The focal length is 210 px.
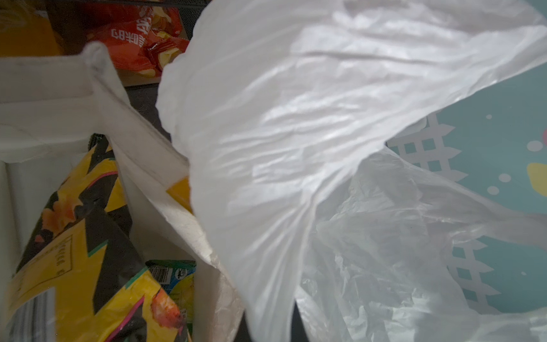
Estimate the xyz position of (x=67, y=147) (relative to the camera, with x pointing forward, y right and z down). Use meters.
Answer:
(0.197, -0.192, -0.021)

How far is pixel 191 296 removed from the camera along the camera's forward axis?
0.755ft

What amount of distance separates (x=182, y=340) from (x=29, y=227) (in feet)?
0.767

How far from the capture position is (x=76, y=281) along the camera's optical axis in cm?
11.3

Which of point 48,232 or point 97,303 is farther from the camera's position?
point 48,232

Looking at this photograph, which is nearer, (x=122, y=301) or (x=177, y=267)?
(x=122, y=301)

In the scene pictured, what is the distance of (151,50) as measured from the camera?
0.777 ft

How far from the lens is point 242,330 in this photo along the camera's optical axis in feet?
0.220

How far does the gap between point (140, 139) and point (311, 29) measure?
0.317 ft

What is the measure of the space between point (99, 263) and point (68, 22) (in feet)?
0.735

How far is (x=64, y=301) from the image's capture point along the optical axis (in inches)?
4.13

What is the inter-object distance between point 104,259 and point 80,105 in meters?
0.083

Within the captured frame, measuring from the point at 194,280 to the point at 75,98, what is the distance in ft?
0.646

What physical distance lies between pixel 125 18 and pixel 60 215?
17.1cm

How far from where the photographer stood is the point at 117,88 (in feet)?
0.316

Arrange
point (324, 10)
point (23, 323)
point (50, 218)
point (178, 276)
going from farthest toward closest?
point (178, 276) → point (50, 218) → point (23, 323) → point (324, 10)

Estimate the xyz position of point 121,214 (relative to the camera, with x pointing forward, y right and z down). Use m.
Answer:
(0.176, -0.125, 0.033)

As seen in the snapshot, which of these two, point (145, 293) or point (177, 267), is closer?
point (145, 293)

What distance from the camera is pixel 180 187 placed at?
127mm

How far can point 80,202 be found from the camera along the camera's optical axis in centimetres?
15.6

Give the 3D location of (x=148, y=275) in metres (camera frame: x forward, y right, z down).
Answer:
(0.139, -0.079, 0.062)

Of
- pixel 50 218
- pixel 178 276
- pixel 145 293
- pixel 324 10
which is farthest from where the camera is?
pixel 178 276

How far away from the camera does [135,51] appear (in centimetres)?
19.5
